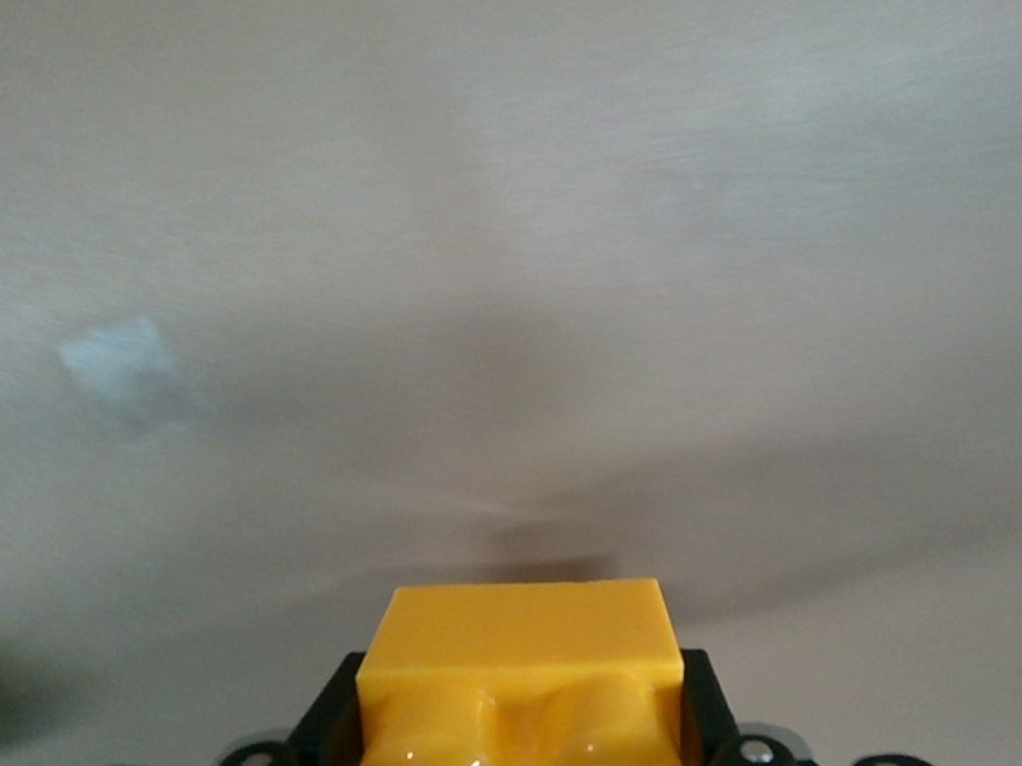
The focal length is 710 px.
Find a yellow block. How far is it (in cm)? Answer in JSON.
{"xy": [508, 695], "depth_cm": 13.4}
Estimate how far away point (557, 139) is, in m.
0.17
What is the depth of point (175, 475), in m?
0.19
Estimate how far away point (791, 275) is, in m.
0.19
